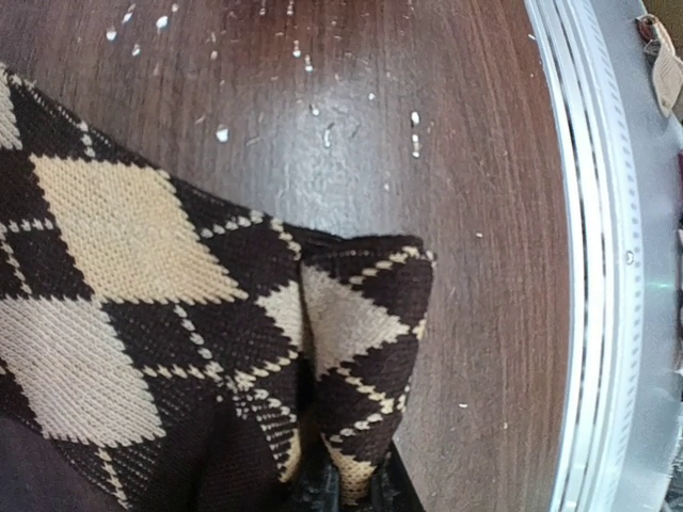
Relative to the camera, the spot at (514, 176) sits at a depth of 14.2 centimeters.
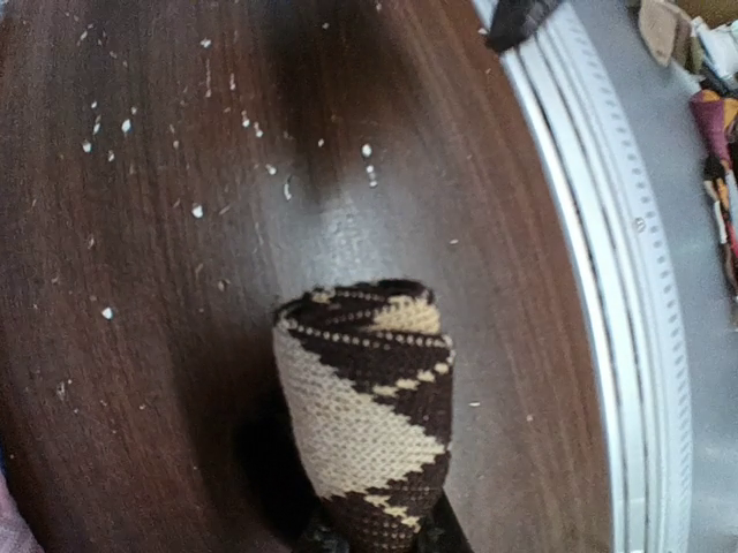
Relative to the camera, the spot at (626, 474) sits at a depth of 19.0 centimeters.
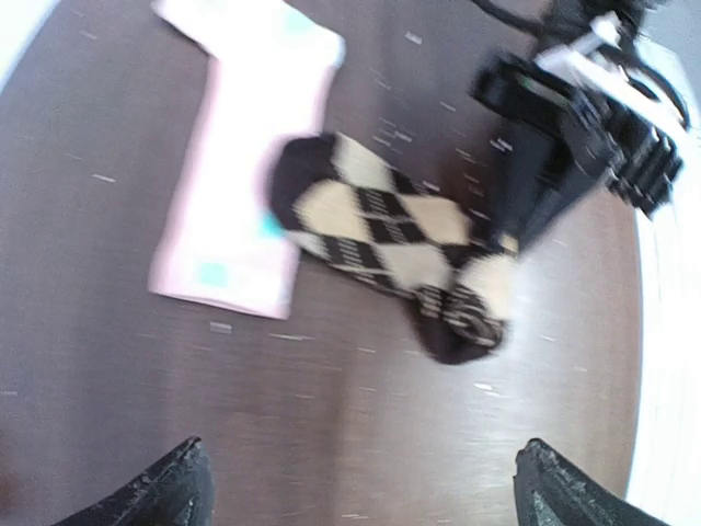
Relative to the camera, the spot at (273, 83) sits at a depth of 23.6 centimeters.
